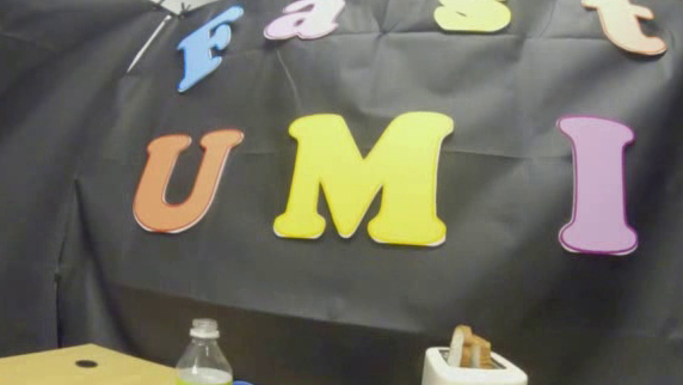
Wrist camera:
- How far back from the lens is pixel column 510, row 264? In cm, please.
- That's 61.3 centimeters.
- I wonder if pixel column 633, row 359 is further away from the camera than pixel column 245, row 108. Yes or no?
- no
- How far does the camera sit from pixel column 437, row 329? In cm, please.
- 62.6 centimeters from the camera.
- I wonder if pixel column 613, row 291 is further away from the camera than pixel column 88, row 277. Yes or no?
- no
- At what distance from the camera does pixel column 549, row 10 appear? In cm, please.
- The depth is 79.9 centimeters.
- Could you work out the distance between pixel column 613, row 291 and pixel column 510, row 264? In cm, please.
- Best guess: 20.2 centimeters.
